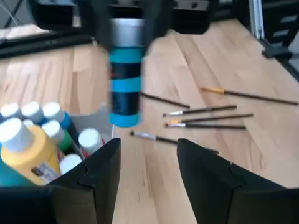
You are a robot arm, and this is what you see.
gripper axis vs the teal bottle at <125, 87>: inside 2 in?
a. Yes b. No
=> a
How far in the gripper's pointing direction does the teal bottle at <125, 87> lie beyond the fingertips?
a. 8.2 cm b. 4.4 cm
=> a
